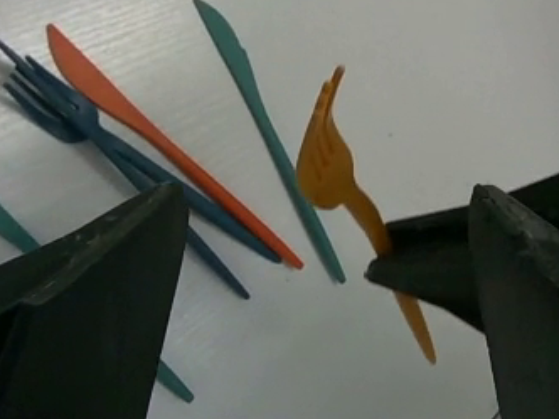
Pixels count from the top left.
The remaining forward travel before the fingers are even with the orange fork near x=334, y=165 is 3 cm.
